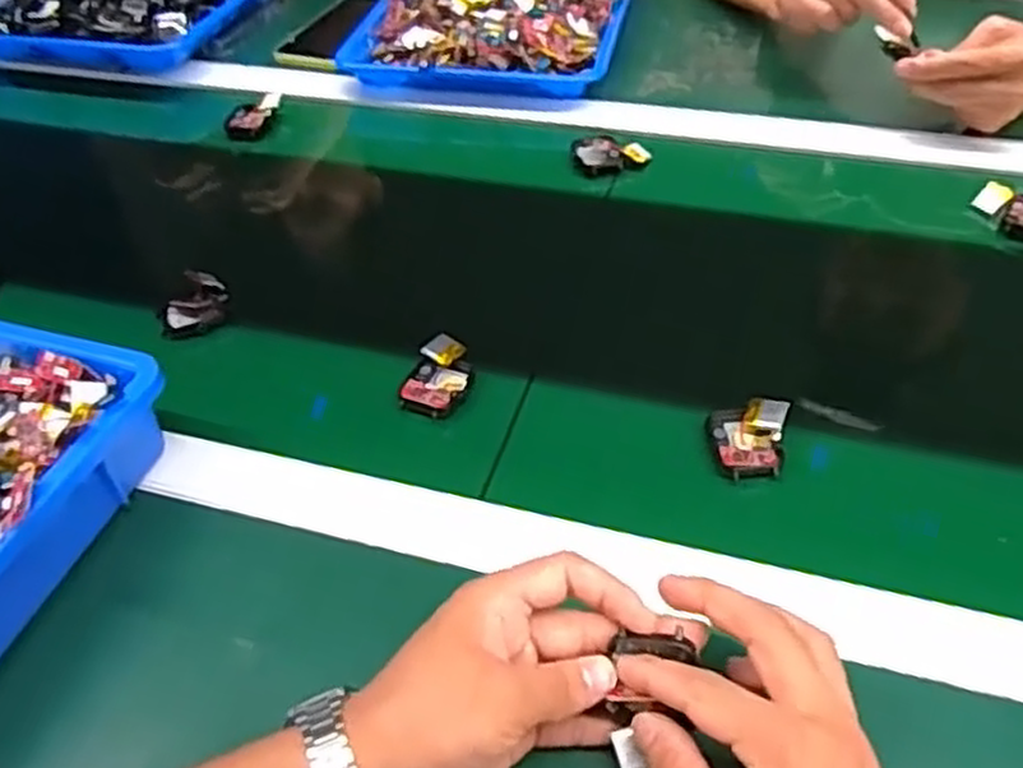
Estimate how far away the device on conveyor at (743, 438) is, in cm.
49.8
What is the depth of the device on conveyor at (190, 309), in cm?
61.3
